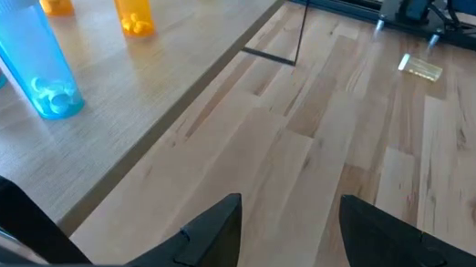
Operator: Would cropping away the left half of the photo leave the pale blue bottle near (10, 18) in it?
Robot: no
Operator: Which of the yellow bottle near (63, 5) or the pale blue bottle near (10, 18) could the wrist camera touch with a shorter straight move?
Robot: the pale blue bottle
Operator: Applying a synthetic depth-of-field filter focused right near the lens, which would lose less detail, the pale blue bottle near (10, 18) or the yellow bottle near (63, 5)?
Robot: the pale blue bottle
